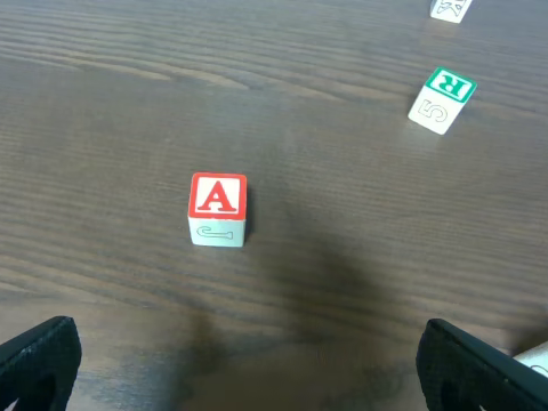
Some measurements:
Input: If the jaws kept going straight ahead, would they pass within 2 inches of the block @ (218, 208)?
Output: yes
